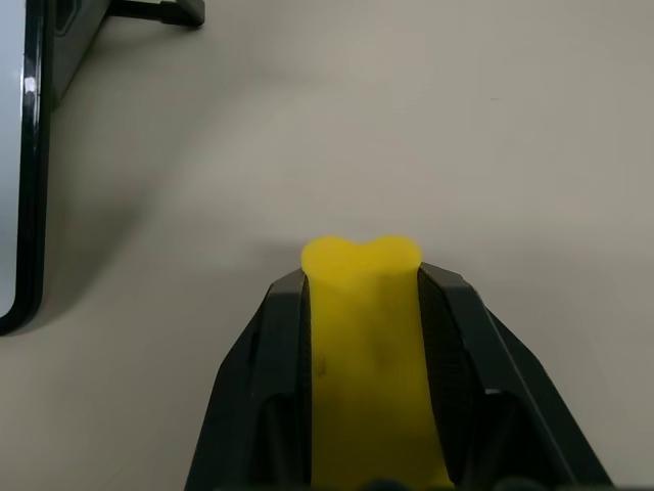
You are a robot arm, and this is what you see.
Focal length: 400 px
Query: For this image, determine the depth of the yellow eraser at <364, 337>. (Unit: m) Reply in plain English.
Result: Around 0.088 meters.
Query: What's the depth to pixel <314, 298>, in m? Reply in plain English.
Result: 0.092 meters.
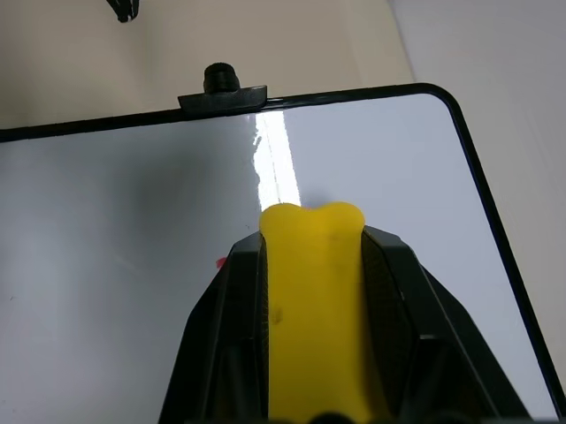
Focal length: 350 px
Query: For this image, determine the depth of the side knob at <221, 79>. (Unit: m) Reply in plain English.
Result: Around 0.125 meters.
Query: What's the depth to the yellow eraser at <313, 300>, in m? Reply in plain English.
Result: 0.088 meters.
